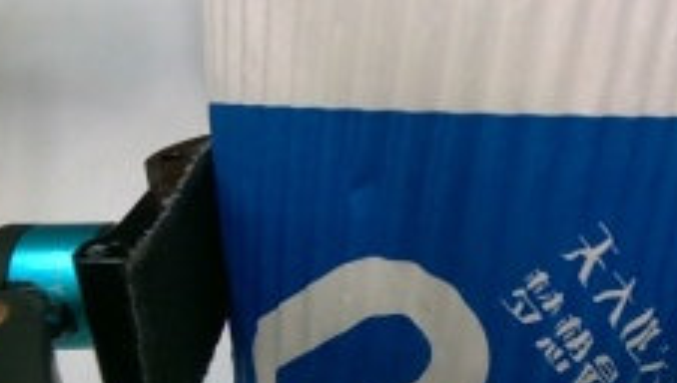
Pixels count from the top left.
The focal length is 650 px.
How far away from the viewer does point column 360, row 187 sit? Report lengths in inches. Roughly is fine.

3 in

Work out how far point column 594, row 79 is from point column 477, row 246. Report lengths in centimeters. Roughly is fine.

2 cm

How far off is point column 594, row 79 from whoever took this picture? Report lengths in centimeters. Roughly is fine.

6 cm

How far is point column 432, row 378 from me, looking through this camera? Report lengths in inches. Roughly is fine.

3 in

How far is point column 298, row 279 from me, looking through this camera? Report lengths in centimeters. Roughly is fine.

7 cm

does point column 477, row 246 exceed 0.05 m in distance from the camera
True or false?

True

